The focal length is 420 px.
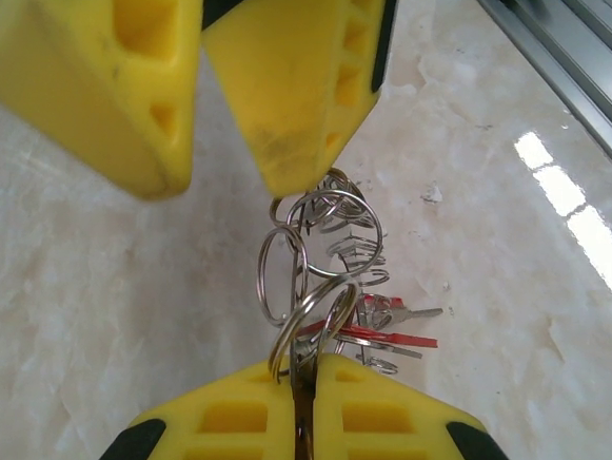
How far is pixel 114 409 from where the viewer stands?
326 millimetres

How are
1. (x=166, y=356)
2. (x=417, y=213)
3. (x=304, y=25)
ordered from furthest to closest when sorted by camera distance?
1. (x=166, y=356)
2. (x=417, y=213)
3. (x=304, y=25)

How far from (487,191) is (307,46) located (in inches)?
8.27

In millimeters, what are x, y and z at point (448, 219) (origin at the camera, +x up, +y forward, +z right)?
(7, 276, 94)

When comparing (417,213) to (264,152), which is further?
(417,213)

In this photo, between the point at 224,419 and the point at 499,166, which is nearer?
the point at 224,419

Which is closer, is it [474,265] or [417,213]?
[474,265]

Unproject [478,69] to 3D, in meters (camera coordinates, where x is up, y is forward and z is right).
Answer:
(0.119, 0.304, 0.128)

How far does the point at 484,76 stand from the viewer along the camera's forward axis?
300 mm

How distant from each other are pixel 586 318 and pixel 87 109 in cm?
26.0

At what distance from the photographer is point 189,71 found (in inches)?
2.71

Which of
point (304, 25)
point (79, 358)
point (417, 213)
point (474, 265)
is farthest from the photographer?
point (79, 358)

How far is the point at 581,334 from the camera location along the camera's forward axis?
227 millimetres

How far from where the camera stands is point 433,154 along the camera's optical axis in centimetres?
29.5

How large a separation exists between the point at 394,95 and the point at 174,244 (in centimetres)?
22.1

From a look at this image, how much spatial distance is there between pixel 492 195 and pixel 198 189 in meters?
0.24

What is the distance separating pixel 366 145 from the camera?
319 mm

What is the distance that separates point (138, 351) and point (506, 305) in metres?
0.28

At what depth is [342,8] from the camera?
0.310ft

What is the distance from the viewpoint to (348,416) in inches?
2.79

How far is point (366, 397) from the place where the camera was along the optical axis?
0.07 metres

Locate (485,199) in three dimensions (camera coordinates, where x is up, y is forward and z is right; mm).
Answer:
(20, 271, 117)

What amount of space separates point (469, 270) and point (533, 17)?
0.20 meters
